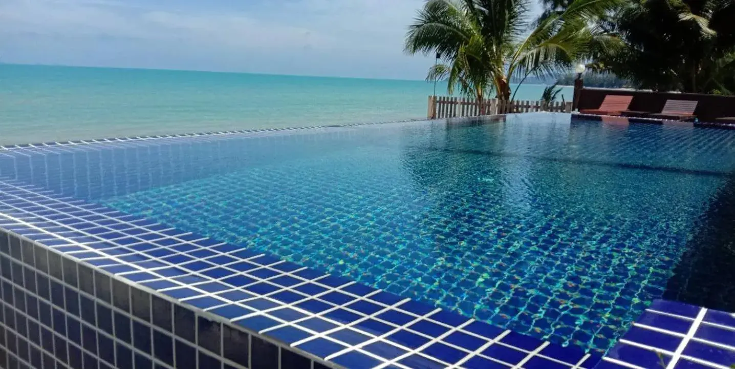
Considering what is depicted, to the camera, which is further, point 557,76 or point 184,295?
point 557,76

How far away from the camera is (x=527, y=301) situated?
2.89 metres

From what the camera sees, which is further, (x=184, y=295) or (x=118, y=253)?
(x=118, y=253)

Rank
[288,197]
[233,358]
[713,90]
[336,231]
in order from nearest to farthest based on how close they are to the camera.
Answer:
[233,358] < [336,231] < [288,197] < [713,90]

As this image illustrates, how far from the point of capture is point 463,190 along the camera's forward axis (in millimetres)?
5574

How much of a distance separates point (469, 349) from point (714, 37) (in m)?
17.3

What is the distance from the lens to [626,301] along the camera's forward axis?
2.95 meters

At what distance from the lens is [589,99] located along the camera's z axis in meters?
16.0

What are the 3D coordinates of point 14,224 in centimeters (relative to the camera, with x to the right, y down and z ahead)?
(-179, 20, 296)

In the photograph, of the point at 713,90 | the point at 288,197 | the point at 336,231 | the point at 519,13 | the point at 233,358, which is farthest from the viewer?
the point at 713,90

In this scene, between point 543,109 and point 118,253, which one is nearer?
point 118,253

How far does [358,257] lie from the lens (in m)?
3.49

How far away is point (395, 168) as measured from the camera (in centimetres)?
660

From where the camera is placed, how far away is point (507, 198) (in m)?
5.26

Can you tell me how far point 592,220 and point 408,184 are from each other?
1.82 metres

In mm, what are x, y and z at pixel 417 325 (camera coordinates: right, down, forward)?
(176, 497, 2059)

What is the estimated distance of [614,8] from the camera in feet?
49.4

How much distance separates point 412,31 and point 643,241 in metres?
11.3

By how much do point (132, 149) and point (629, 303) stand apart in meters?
5.87

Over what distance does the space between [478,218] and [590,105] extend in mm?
12764

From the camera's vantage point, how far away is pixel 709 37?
15.8m

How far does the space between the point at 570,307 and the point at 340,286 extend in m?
1.15

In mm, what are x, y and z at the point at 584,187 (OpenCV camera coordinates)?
(2151, 33, 5801)
